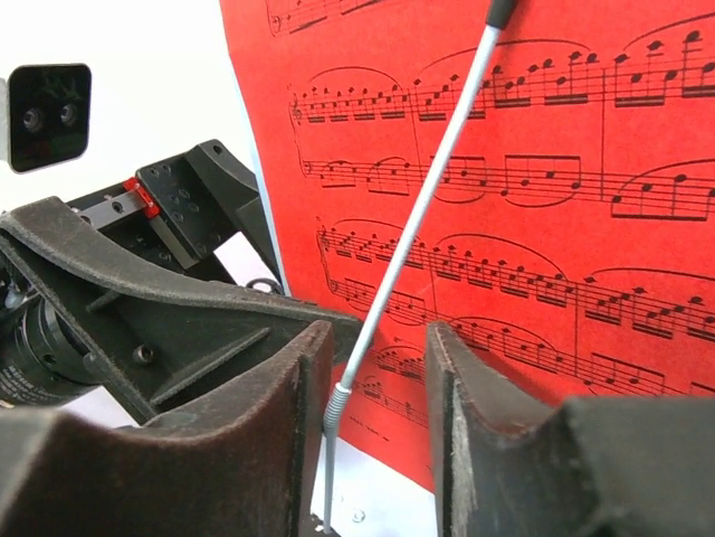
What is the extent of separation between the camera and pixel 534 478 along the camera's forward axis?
4.4 cm

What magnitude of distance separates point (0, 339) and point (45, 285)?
110 millimetres

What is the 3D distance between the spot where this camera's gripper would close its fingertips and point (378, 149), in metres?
0.056

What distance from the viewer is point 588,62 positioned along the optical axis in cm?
9.5

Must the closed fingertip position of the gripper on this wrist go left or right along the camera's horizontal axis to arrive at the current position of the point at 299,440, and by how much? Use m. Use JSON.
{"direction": "left", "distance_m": 0.019}

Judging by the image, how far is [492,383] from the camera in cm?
9.1

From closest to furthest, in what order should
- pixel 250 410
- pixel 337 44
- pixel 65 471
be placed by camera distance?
pixel 65 471
pixel 250 410
pixel 337 44

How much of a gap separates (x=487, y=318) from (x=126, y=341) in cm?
12.5

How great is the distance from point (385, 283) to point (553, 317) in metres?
0.049

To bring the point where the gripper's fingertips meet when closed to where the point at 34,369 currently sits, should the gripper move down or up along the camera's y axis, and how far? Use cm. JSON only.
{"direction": "down", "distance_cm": 2.8}

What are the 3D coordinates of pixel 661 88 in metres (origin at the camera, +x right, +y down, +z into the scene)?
(0.058, -0.034, 0.087)

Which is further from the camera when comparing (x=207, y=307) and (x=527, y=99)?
(x=207, y=307)

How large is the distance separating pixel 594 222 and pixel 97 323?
6.25 inches

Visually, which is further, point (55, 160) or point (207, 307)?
point (55, 160)

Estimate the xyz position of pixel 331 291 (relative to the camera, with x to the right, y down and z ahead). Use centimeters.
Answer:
(-1.0, 0.9, 19.6)

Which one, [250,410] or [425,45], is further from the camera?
[425,45]

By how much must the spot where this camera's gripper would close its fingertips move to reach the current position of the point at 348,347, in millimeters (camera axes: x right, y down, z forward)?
(-9, 9, 27)

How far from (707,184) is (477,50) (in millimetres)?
56

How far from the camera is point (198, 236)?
0.808ft

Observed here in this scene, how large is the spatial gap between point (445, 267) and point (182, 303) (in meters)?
0.089

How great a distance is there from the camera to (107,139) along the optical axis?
647 millimetres

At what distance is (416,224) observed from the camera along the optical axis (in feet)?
0.440

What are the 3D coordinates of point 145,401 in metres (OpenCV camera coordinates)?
(-0.073, 0.046, 0.174)

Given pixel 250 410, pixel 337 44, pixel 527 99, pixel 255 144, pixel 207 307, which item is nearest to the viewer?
pixel 250 410

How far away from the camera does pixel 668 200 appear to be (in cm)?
9.3

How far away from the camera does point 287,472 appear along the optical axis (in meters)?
0.101

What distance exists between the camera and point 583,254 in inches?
4.36
